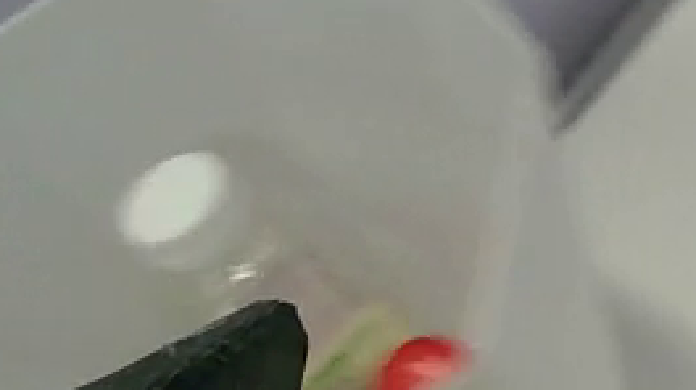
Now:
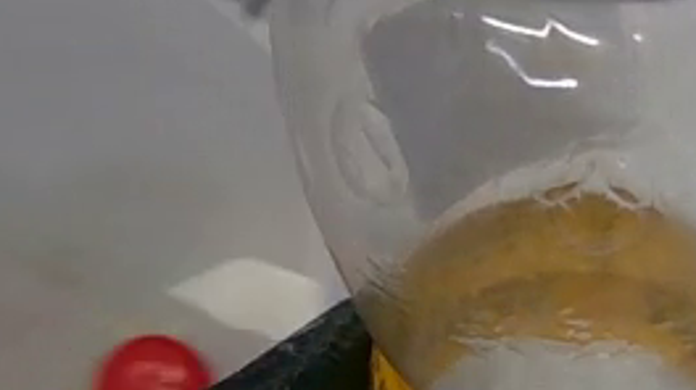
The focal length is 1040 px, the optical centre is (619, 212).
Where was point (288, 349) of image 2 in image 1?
on the gripper
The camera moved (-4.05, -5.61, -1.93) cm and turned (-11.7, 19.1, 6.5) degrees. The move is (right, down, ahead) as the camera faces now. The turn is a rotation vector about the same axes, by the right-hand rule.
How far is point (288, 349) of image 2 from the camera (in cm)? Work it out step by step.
In image 1: it moves with the camera, so can't triangulate
Depth by eye ~ 12.4 cm
